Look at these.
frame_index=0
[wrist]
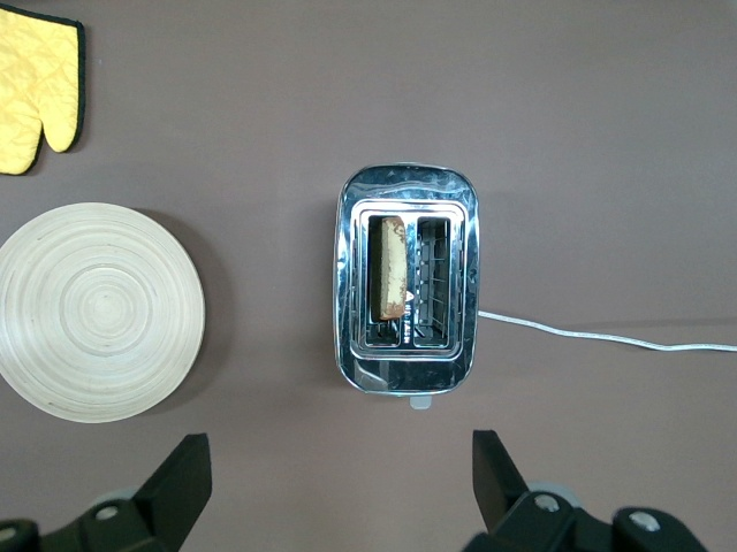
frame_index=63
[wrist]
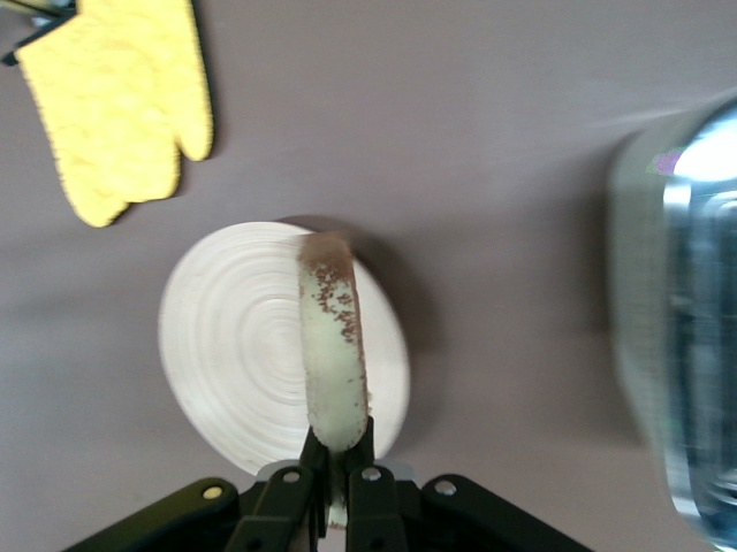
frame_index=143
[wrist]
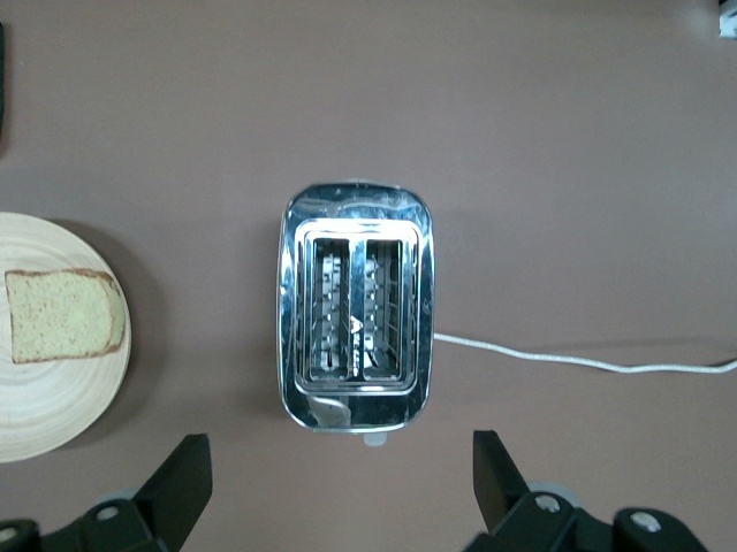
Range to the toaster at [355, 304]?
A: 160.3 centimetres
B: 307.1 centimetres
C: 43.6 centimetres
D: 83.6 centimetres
C
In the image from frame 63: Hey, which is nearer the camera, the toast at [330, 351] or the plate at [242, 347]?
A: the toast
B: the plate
A
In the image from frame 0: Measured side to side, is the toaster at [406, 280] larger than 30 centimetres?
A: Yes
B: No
B
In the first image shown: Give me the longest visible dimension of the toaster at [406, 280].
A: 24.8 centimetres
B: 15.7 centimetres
A
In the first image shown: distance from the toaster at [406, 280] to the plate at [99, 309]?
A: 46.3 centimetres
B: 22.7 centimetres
A
